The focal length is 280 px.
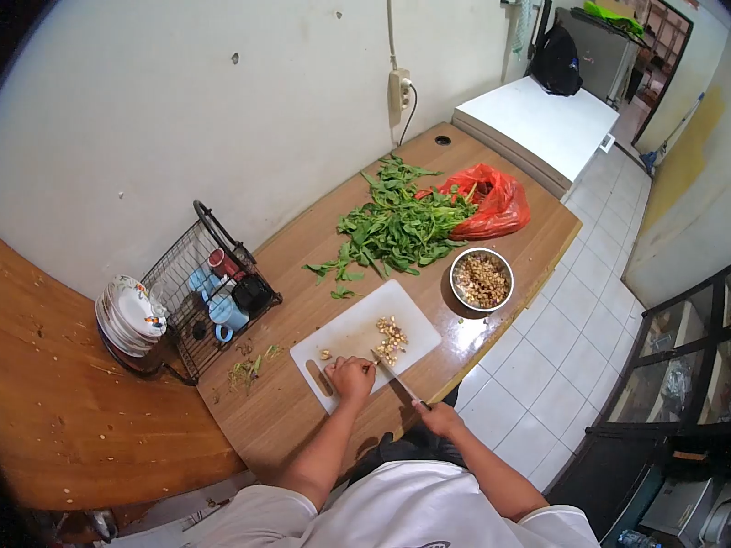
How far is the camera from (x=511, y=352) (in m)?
1.326

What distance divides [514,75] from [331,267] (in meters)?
1.461

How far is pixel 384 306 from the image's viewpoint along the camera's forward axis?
2.543 feet

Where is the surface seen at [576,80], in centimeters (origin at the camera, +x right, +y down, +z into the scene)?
(116.2, -112.6, 95.5)

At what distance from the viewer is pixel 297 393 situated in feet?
2.324

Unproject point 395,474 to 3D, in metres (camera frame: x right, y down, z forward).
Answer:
(0.047, 0.363, 0.412)

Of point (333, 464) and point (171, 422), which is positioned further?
point (171, 422)

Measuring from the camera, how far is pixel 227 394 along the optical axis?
71.6cm

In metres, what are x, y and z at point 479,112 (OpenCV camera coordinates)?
(0.461, -0.685, 0.962)

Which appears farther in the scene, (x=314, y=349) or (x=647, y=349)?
(x=647, y=349)

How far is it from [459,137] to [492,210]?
0.457 meters

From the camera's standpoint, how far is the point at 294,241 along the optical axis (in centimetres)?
90.1

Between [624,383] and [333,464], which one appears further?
[624,383]

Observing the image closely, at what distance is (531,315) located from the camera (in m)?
1.387

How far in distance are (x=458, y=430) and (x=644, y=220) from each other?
2639 mm

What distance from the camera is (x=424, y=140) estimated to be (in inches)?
41.25

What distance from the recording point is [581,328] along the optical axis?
129.5cm

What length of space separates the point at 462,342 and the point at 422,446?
0.993ft

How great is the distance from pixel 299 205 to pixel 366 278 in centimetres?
34.7

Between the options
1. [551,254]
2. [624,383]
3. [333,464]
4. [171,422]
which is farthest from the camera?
[624,383]

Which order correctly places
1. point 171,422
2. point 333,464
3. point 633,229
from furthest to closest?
1. point 633,229
2. point 171,422
3. point 333,464

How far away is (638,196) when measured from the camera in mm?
1653

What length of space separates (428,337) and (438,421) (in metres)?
0.255
